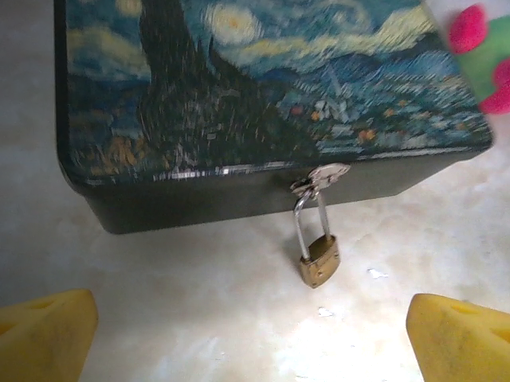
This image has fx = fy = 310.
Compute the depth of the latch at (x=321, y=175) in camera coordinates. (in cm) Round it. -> 16 cm
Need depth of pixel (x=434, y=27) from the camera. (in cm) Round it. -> 22 cm
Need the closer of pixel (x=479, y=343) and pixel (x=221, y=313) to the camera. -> pixel (x=479, y=343)
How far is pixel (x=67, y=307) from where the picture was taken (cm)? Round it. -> 8 cm
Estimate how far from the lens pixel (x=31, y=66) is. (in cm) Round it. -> 23 cm
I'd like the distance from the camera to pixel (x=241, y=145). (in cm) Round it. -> 15 cm
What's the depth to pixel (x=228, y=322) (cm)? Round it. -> 20 cm
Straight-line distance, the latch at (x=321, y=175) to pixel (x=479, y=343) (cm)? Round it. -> 10 cm
